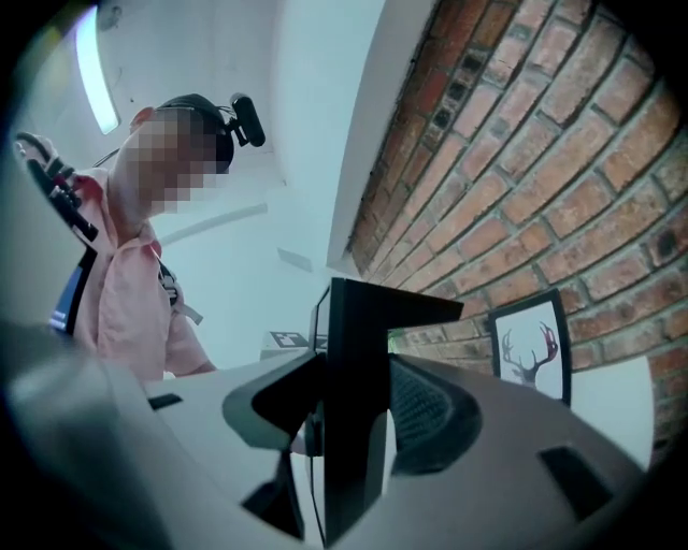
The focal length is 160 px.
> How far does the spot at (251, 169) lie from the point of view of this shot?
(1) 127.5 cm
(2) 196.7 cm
(1)
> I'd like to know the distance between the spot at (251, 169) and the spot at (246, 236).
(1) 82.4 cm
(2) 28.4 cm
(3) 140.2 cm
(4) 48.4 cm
(1)
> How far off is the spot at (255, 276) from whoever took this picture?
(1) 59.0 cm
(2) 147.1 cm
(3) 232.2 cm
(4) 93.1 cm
(4)
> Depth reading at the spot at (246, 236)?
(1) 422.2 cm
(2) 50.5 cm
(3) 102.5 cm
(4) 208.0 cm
(3)
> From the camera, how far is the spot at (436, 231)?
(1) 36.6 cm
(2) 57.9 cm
(1)
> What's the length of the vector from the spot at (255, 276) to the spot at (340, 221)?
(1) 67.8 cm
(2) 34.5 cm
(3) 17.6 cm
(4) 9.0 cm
(1)
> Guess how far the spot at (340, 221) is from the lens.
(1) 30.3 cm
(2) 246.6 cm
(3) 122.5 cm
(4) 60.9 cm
(4)
